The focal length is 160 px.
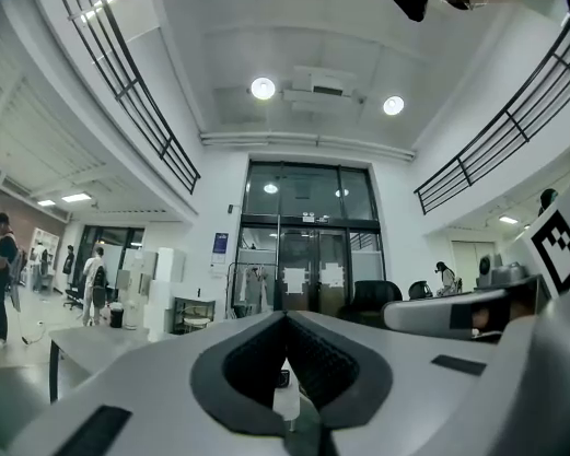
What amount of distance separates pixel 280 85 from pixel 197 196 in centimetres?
325.4

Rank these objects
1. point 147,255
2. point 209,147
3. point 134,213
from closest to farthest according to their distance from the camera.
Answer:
1. point 147,255
2. point 134,213
3. point 209,147

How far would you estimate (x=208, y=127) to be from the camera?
148.85 inches

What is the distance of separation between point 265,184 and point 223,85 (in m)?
2.848

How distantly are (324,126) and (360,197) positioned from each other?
2213 mm

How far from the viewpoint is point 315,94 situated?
3.010m

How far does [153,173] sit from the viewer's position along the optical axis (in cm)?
205.0

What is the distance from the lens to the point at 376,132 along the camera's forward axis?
4.048m

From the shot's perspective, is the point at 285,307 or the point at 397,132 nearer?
the point at 285,307

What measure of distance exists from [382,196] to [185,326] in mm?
5005

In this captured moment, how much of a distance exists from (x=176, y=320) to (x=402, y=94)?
22.471 feet

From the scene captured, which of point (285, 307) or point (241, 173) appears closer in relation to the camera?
point (285, 307)

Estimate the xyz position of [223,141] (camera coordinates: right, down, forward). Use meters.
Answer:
(-1.592, -2.268, 3.901)

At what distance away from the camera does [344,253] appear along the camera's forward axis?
11.388 ft

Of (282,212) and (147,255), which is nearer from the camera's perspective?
(147,255)

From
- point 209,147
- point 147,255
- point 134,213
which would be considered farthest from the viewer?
point 209,147

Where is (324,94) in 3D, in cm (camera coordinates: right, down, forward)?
(85.6, -290.7, 298.9)

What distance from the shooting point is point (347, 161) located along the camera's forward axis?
414.9cm

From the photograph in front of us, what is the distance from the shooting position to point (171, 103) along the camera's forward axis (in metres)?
2.372

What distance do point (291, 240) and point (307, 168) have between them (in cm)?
209.0

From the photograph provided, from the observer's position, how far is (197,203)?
350.0 cm

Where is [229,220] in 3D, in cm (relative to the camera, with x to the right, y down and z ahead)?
(-118.2, -16.5, 339.7)

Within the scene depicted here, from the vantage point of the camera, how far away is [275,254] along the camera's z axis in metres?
3.440
